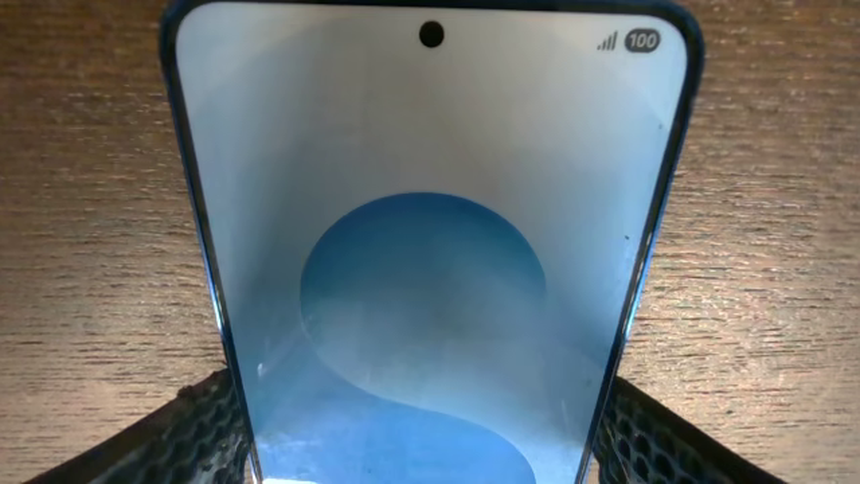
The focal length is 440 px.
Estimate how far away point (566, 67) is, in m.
0.06
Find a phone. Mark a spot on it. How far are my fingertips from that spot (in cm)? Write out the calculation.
Where the fingertips would meet: at (426, 397), depth: about 9.5 cm
Phone: at (432, 140), depth: about 6.6 cm
Forward = object depth - fingertip depth = 6.6 - 9.5 = -2.9 cm
Right of the fingertips: about 0.1 cm
Down from the fingertips: about -4.9 cm
Distance = sqrt(forward^2 + right^2 + down^2) = sqrt((-2.9)^2 + 0.1^2 + (-4.9)^2) = 5.7 cm
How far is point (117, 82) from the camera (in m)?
0.07
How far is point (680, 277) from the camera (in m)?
0.09
